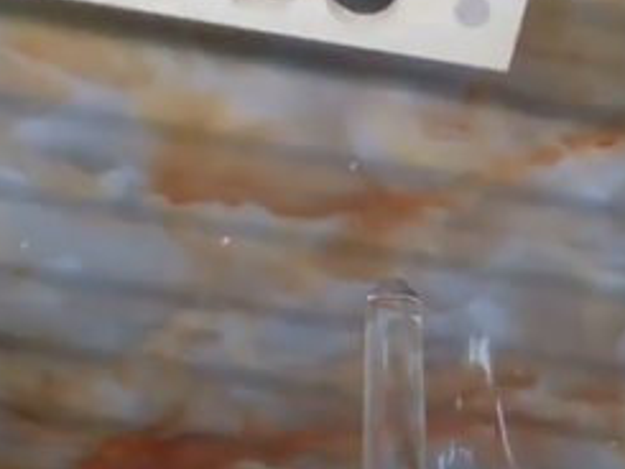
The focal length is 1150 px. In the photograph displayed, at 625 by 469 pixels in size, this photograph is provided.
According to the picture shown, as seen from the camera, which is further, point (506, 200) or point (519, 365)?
point (519, 365)

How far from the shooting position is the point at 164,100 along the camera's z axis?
17.70 inches

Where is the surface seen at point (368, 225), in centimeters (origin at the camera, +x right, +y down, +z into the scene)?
(2.3, -0.4, 47.3)

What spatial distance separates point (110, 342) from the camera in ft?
1.693

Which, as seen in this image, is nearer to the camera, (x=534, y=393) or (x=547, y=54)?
(x=547, y=54)

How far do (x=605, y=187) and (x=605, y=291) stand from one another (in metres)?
0.052

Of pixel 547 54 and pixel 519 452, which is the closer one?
pixel 547 54

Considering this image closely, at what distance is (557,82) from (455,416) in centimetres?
17.3

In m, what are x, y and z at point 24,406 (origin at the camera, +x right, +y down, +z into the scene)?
(-0.131, 0.079, 0.540)

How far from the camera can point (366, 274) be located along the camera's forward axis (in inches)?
19.16

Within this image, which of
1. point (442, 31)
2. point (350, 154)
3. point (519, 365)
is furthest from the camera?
point (519, 365)

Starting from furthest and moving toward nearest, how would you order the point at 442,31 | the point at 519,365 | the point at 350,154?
the point at 519,365 > the point at 350,154 > the point at 442,31

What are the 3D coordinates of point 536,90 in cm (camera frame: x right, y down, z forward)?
(8.5, -5.5, 43.4)

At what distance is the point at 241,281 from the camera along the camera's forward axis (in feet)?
1.620

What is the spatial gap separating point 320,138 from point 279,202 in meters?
0.034

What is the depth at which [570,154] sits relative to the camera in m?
0.448

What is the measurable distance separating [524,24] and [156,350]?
0.714ft

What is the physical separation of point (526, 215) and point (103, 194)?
0.563ft

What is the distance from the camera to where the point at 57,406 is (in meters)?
0.539

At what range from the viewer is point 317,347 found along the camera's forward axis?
0.510 metres

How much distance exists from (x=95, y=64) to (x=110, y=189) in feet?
0.178

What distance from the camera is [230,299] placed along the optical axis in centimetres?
49.9

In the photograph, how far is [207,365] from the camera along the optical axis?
52.0cm
